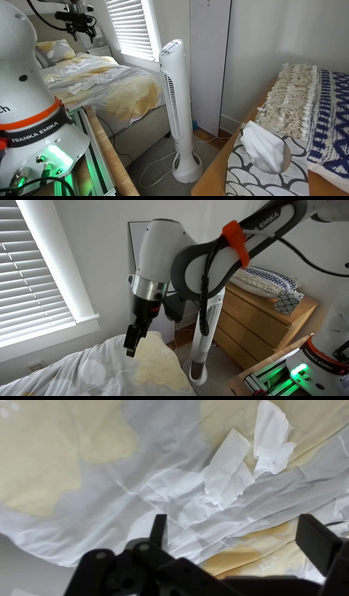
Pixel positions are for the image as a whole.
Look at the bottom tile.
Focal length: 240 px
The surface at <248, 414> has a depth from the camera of 482mm.
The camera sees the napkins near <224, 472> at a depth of 536mm.
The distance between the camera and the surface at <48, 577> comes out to 936mm.
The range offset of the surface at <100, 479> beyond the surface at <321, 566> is 348mm.
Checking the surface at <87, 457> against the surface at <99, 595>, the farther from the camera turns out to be the surface at <87, 457>.
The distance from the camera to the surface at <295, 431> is 533mm.
